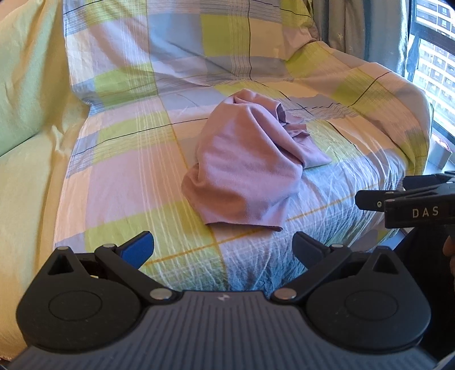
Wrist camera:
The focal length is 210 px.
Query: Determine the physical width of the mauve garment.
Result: About 6.3 in
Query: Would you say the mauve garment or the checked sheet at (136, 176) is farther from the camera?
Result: The checked sheet
